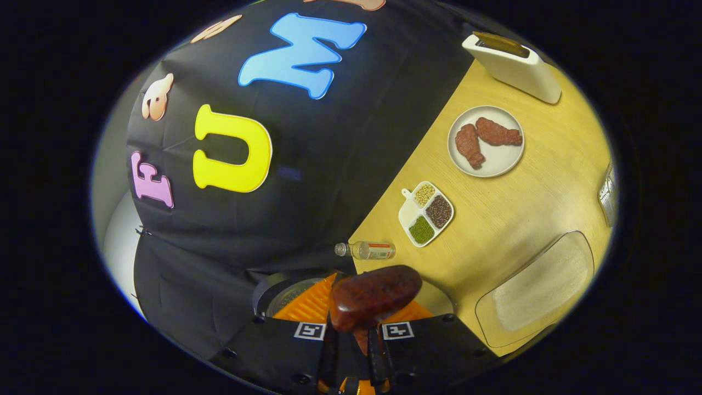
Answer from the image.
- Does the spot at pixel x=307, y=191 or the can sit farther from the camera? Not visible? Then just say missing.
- missing
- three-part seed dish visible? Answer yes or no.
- Yes.
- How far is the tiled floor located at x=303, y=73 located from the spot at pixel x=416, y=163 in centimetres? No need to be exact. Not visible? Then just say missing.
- missing
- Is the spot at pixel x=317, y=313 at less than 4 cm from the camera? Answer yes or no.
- No.
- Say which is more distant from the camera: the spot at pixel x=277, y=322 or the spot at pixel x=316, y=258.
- The farther one is the spot at pixel x=316, y=258.
